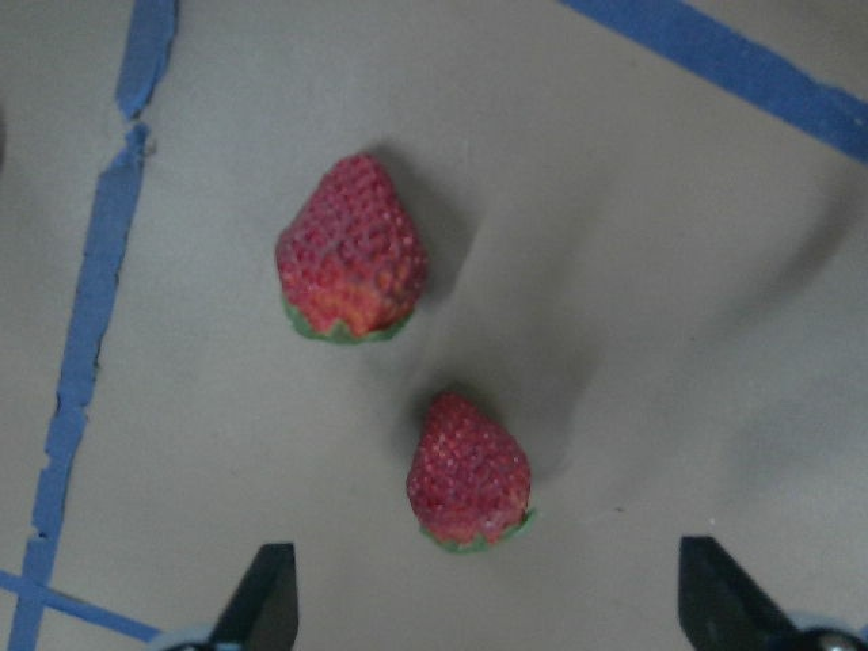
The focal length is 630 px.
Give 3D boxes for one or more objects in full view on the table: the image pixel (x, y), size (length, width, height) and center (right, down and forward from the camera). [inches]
red strawberry: [351, 265], [1.3, 1.1, 1.1], [-0.6, -0.7, 5.2] in
red strawberry: [468, 480], [1.2, 1.0, 1.1], [0.4, 1.4, 6.2] in

